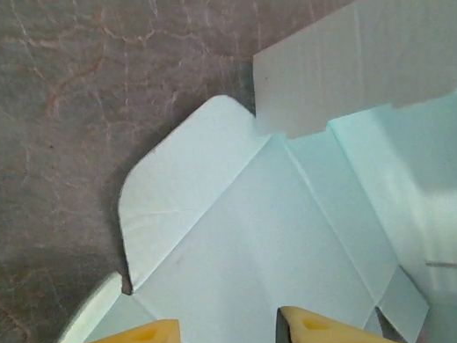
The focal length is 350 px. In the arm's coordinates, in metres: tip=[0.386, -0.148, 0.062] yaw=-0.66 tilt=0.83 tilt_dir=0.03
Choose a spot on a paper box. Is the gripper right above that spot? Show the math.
Paper box: at (251, 216)
Where the gripper would land: (145, 293)
Error right in the image ≈ 0.055 m
Error up in the image ≈ 0.029 m
Image right, in the arm's axes = (cos(yaw), sin(yaw)) = (cos(-0.66), sin(-0.66)) = (0.790, -0.613)
Image up, in the arm's axes = (-sin(yaw), cos(yaw)) = (0.613, 0.790)
Move = error right × image right + error up × image up = 0.055 × (0.790, -0.613) + 0.029 × (0.613, 0.790) = (0.061, -0.011) m
Goal = tip + move = (0.386, -0.148) + (0.061, -0.011) = (0.447, -0.159) m
Distance to move = √(0.061² + (-0.011)²) = 0.062 m
Lined up (within 0.02 m)? 0.062 ≥ 0.02, so no
